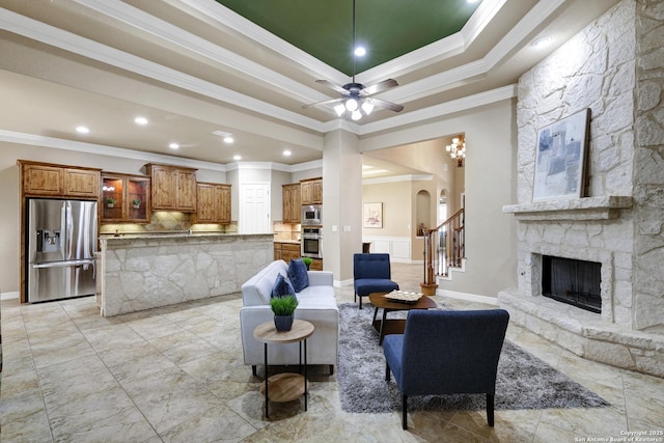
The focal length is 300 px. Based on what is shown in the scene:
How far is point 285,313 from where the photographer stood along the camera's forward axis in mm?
2246

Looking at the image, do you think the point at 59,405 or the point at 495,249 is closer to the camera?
the point at 59,405

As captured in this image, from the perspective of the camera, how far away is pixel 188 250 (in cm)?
521

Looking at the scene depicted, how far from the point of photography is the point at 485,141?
502 cm

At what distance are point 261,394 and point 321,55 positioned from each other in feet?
14.0

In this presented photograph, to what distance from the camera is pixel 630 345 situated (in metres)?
2.77

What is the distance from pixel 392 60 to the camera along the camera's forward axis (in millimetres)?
4570

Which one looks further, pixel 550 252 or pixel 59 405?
pixel 550 252

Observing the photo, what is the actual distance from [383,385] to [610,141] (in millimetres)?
3299

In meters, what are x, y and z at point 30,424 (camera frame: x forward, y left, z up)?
(2.07, 2.06, -1.39)

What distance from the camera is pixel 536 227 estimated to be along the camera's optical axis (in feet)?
13.3

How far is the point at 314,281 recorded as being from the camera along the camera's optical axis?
432cm

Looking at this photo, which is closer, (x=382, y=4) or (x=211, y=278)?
(x=382, y=4)

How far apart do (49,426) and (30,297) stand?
4391 millimetres

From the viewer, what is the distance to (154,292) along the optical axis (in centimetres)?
480

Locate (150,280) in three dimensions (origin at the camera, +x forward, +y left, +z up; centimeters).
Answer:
(477, 285, -93)

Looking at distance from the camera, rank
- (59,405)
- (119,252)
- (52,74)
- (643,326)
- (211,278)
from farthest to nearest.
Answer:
1. (211,278)
2. (119,252)
3. (52,74)
4. (643,326)
5. (59,405)

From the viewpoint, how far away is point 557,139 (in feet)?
12.1

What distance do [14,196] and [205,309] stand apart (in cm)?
430

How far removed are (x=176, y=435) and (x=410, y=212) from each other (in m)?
9.09

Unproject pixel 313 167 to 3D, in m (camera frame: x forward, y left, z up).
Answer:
(8.45, 0.51, 1.50)

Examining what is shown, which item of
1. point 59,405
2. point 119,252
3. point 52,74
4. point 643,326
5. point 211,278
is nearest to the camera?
point 59,405

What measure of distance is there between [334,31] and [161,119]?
297 cm
